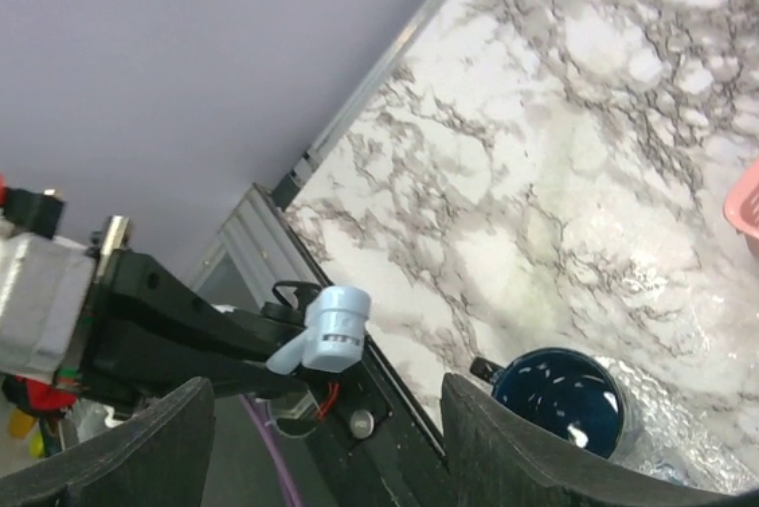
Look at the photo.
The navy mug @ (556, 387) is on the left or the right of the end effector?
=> right
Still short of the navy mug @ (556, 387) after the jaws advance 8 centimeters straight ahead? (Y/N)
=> Y
